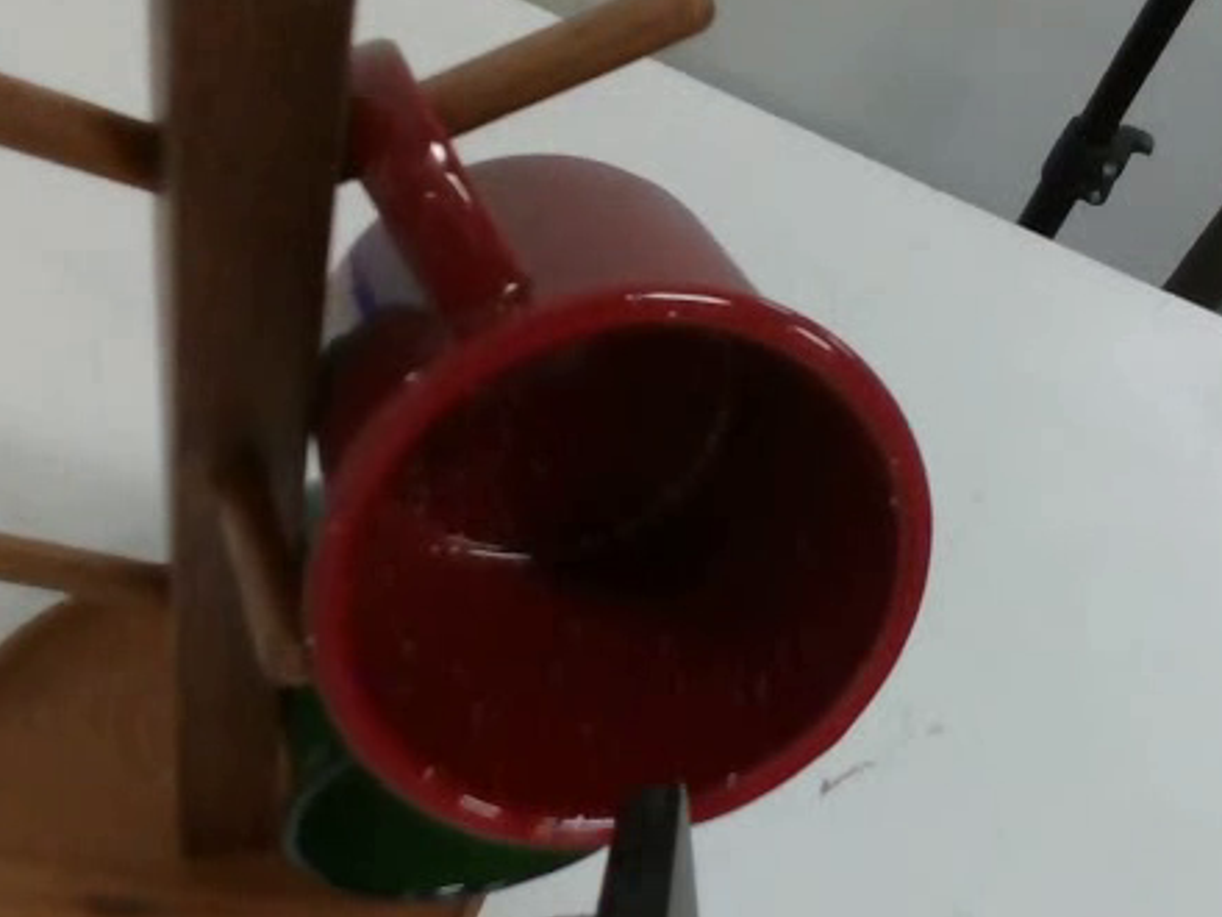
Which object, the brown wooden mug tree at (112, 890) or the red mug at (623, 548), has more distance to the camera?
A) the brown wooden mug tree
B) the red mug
A
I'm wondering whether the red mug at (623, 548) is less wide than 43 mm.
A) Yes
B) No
B
